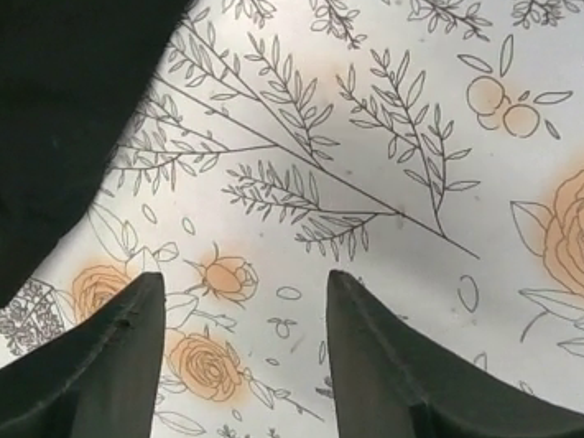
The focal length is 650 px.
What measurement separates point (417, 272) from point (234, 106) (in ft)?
0.23

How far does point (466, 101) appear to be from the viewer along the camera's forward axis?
16.4cm

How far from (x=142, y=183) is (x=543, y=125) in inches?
4.87

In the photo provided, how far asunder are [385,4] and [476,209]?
58mm

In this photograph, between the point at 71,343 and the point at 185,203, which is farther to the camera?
the point at 185,203

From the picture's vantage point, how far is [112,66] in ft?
0.63

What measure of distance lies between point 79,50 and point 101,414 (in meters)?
0.13

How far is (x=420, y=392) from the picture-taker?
0.268ft

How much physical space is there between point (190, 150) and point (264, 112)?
30 millimetres

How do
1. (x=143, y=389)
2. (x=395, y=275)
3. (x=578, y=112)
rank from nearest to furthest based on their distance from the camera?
(x=143, y=389), (x=578, y=112), (x=395, y=275)

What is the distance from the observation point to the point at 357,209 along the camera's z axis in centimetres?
18.6

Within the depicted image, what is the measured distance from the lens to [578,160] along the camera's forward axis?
0.522 ft

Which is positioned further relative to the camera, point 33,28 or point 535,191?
point 33,28

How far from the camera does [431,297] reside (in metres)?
0.19

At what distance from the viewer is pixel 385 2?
0.16 metres

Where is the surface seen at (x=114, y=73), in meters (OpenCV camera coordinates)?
(-0.054, -0.044, 0.192)

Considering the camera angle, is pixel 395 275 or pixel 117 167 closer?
pixel 395 275

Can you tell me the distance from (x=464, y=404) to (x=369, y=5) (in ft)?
0.38

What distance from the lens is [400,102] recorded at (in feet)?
0.56

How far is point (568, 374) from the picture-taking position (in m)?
0.18

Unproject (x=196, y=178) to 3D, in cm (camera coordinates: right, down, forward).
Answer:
(-3.0, -1.3, 20.4)

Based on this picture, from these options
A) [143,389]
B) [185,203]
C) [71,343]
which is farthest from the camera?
[185,203]

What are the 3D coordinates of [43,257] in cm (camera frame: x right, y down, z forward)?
(-9.0, 1.4, 23.0)
